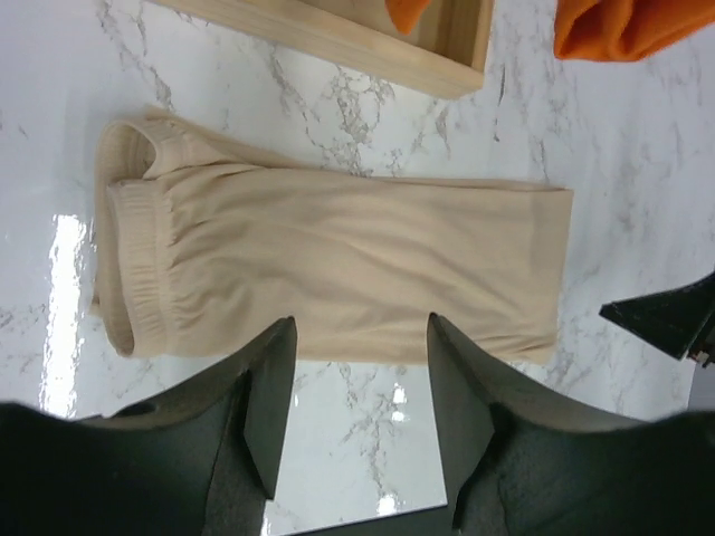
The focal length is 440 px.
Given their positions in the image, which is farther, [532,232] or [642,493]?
[532,232]

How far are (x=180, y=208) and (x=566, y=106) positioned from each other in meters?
0.462

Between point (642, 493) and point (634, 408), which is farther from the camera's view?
point (634, 408)

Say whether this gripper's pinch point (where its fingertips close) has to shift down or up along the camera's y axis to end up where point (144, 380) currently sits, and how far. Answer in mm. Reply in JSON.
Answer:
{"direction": "down", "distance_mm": 71}

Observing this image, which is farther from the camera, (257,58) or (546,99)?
(546,99)

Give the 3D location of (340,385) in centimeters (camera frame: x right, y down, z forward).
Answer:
(-2.4, 11.5, 43.7)

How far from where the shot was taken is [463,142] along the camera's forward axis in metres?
0.465

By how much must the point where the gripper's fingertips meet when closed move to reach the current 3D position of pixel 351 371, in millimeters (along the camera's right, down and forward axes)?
(-11, 83, 291)

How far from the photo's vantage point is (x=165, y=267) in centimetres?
31.5

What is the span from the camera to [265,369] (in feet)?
0.330

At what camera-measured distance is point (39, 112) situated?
0.301m

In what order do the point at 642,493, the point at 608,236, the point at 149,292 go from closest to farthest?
the point at 642,493
the point at 149,292
the point at 608,236

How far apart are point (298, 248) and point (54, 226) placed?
0.597 ft

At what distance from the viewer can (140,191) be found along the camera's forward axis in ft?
0.979

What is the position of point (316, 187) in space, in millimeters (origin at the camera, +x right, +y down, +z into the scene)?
(-41, -74, 386)

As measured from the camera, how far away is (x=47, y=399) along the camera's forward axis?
32.6 centimetres

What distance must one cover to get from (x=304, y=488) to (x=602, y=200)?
0.510 meters

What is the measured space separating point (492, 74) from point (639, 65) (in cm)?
26.1

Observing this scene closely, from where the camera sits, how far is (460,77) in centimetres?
39.4

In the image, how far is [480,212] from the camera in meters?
0.472

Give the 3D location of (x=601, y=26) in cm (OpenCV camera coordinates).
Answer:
(9.9, -10.1, 18.0)

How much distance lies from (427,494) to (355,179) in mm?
368

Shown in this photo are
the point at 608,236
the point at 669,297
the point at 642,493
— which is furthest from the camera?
the point at 608,236

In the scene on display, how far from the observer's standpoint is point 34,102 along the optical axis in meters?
0.300

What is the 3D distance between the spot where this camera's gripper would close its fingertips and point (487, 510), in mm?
80

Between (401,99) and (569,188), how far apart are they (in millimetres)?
259

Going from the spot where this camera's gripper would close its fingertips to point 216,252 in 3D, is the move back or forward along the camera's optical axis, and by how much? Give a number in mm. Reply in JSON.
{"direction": "forward", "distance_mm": 189}
